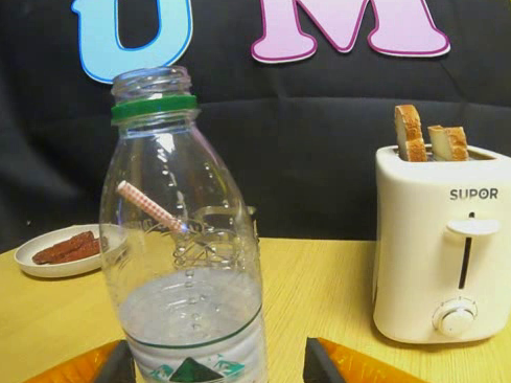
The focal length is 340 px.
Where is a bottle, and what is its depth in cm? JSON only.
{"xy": [176, 224], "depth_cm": 10.1}
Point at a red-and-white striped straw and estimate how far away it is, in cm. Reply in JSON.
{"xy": [134, 196], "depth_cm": 10.0}
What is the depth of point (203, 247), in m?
0.104
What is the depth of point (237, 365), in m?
0.112
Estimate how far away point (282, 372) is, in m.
0.207
